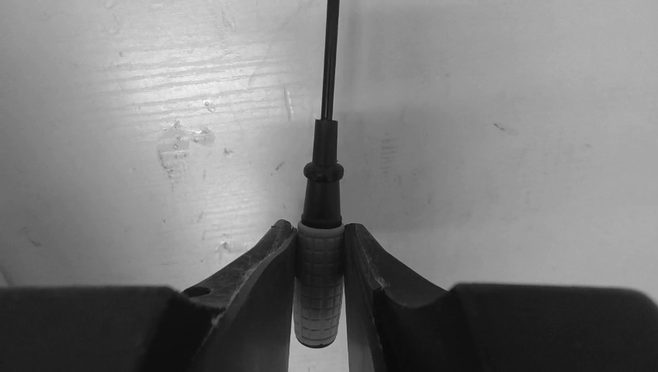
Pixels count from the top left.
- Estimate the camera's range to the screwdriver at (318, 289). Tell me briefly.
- The screwdriver at (318, 289) sits about 0.136 m away.
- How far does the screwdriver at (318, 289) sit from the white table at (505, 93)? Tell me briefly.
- Around 0.121 m.
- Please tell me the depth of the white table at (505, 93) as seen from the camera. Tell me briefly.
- About 0.153 m from the camera.
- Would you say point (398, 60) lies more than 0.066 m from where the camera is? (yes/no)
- yes
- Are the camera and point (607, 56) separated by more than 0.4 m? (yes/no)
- no
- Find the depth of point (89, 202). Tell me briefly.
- Somewhere near 0.159 m.
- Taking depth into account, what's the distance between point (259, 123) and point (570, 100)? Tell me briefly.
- That's roughly 0.144 m.
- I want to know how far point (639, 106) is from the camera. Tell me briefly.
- Maybe 0.158 m.
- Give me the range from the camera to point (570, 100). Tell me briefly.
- Around 0.155 m.
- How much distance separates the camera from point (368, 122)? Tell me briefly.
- 0.154 m, roughly.
